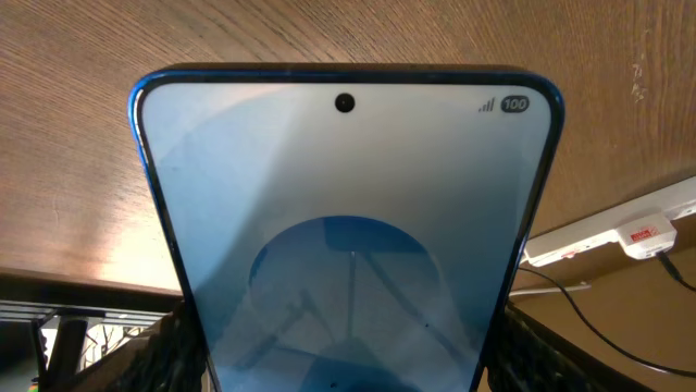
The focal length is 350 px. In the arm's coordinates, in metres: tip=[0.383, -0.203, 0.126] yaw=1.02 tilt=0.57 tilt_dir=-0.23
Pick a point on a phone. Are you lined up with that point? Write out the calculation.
Phone: at (346, 178)
Spot straight below the gripper: (345, 321)
Gap right in the image ≈ 0.004 m
Gap up in the image ≈ 0.046 m
Image right, in the arm's axes = (cos(yaw), sin(yaw)) = (cos(1.02), sin(1.02)) = (0.523, 0.852)
Image up, in the arm's axes = (-sin(yaw), cos(yaw)) = (-0.852, 0.523)
Move = gap right · image right + gap up · image up = 0.004 · (0.523, 0.852) + 0.046 · (-0.852, 0.523) = (-0.037, 0.027) m
Goal = tip + move = (0.383, -0.203) + (-0.037, 0.027) = (0.346, -0.176) m
Distance to move = √((-0.037)² + 0.027²) = 0.046 m
Lined up (within 0.02 m)? 0.046 ≥ 0.02, so no
